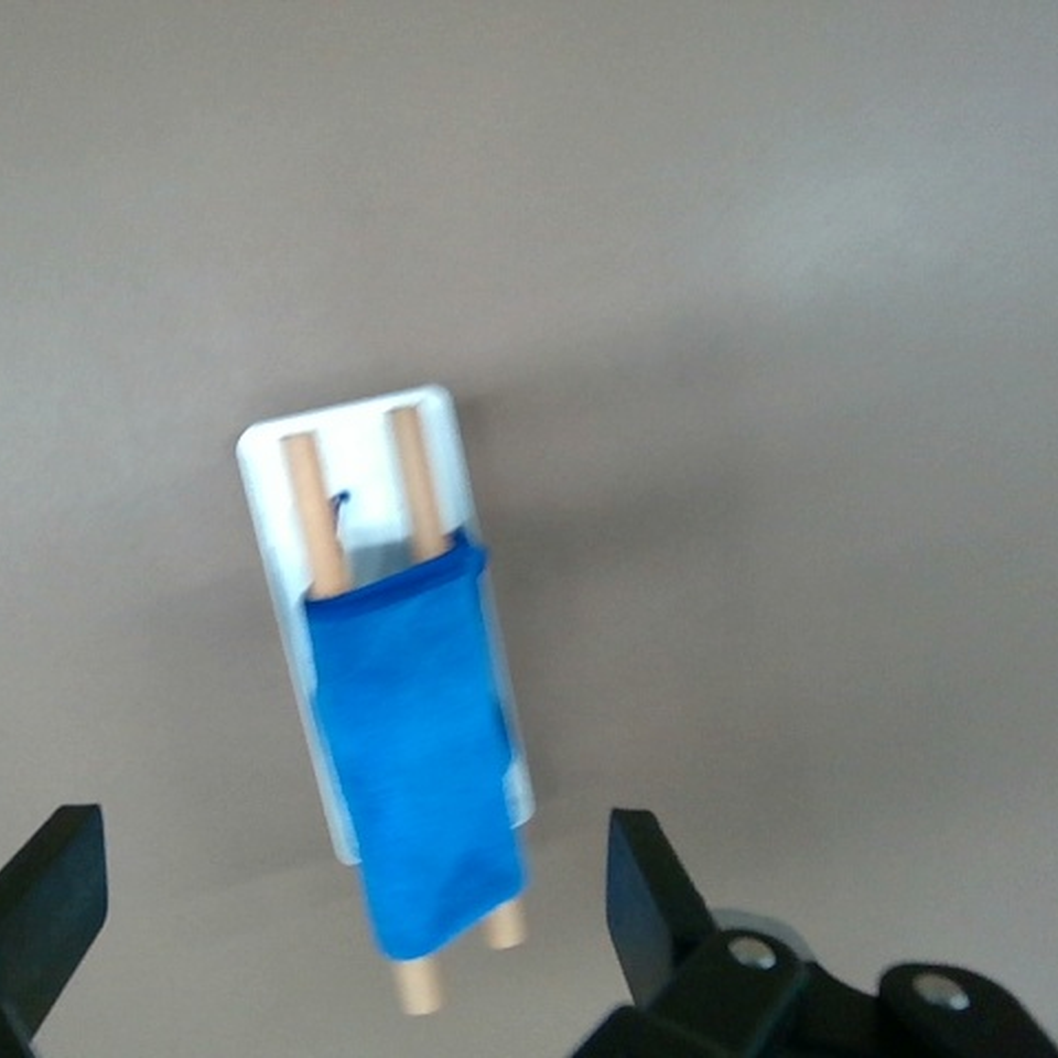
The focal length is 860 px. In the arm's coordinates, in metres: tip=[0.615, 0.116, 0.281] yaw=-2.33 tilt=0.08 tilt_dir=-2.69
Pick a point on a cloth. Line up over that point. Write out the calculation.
Cloth: pixel (411, 721)
Going straight down, the gripper lands at: (351, 665)
Error right in the picture ≈ 0.021 m
Error up in the picture ≈ -0.024 m
Picture right, in the arm's axes = (cos(yaw), sin(yaw)) = (cos(-2.33), sin(-2.33)) = (-0.688, -0.725)
Picture up, in the arm's axes = (-sin(yaw), cos(yaw)) = (0.725, -0.688)
Move = error right * picture right + error up * picture up = 0.021 * (-0.688, -0.725) + (-0.024) * (0.725, -0.688) = (-0.032, 0.001) m
Goal = tip + move = (0.615, 0.116) + (-0.032, 0.001) = (0.583, 0.117) m
Length of the move = sqrt((-0.032)^2 + 0.001^2) = 0.032 m
Already lined up (within 0.02 m)? 0.032 >= 0.02, so no
